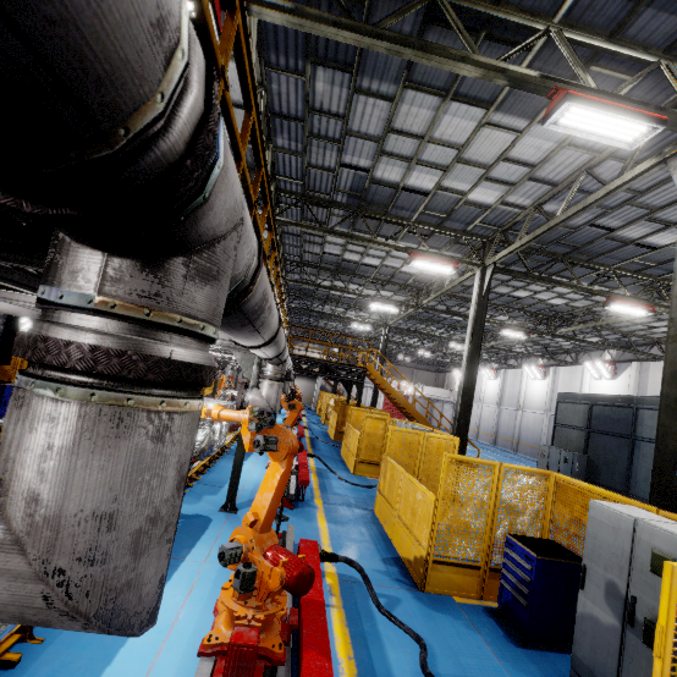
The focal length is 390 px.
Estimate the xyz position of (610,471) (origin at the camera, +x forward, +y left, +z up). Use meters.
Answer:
(13.37, -9.47, -4.64)

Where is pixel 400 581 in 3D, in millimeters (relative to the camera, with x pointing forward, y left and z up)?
(6435, -1042, -4098)

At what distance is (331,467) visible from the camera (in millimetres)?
14678

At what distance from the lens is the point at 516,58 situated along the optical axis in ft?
22.8

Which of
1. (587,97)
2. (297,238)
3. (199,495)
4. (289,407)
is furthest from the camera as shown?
(297,238)

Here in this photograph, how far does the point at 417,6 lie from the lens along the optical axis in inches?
236

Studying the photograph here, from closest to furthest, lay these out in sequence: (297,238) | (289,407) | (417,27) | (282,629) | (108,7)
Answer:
(108,7)
(282,629)
(417,27)
(289,407)
(297,238)

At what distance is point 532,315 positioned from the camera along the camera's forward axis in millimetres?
21969

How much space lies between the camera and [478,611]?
588 cm

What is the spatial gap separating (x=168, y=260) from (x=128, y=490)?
0.60 meters

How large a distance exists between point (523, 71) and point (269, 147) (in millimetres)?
6588

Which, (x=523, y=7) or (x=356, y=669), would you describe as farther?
(x=523, y=7)

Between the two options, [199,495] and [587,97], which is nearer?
[587,97]

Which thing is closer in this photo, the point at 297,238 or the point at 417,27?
the point at 417,27

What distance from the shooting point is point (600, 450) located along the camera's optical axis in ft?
45.9

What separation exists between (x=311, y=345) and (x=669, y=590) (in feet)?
185

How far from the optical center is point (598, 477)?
45.3 ft

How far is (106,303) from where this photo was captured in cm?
97

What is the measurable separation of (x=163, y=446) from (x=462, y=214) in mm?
13187

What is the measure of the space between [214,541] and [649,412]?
13.5 meters

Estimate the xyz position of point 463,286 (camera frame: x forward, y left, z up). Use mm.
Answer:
(19702, -6304, 2570)

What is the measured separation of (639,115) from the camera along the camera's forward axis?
583 centimetres

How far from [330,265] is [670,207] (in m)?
13.8
